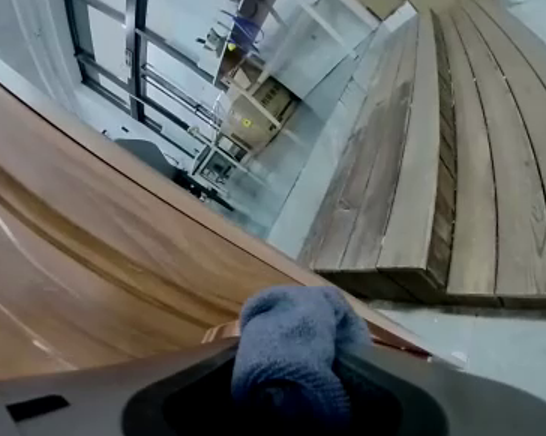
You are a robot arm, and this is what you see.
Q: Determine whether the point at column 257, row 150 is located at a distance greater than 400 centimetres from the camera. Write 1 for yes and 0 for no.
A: 0
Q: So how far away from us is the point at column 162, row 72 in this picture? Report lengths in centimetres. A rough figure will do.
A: Approximately 332 centimetres
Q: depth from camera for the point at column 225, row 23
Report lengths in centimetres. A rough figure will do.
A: Approximately 126 centimetres
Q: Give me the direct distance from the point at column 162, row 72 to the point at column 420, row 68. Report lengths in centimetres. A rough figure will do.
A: Approximately 410 centimetres
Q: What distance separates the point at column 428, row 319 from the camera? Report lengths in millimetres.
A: Approximately 381 millimetres
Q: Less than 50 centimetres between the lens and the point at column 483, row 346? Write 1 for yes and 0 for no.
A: 1
